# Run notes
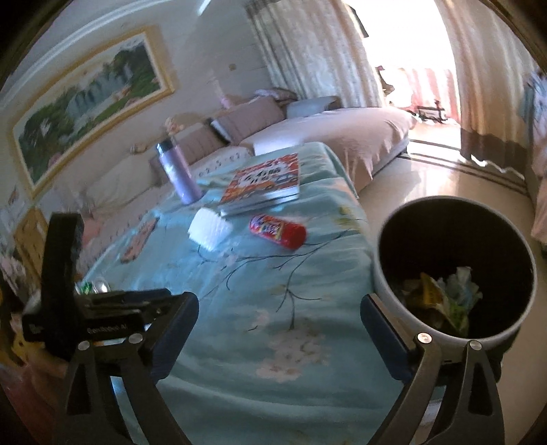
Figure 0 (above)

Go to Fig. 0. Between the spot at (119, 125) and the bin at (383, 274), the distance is 2462 millimetres.
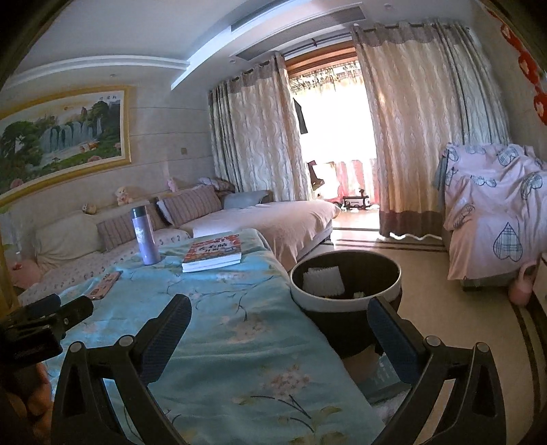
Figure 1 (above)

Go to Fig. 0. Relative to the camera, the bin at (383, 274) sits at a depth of 163 millimetres.
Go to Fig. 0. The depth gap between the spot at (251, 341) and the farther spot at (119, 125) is 1303 millimetres.
